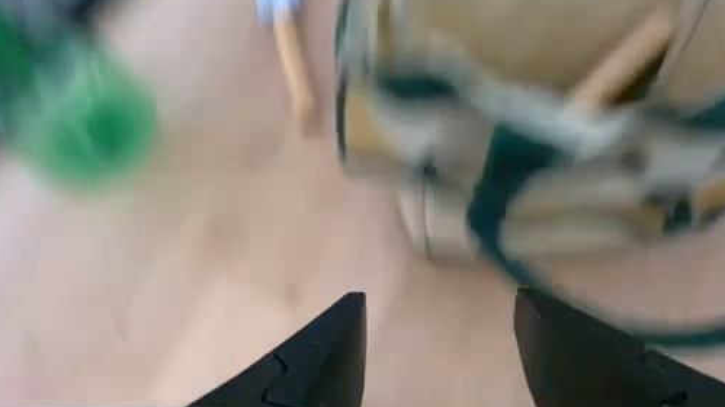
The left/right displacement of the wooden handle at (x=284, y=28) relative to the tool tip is 86 mm left.
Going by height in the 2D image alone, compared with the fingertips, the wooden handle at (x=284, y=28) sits higher.
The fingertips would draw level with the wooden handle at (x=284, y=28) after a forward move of 252 mm.
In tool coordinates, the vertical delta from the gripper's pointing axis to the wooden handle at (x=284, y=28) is 72 mm up.
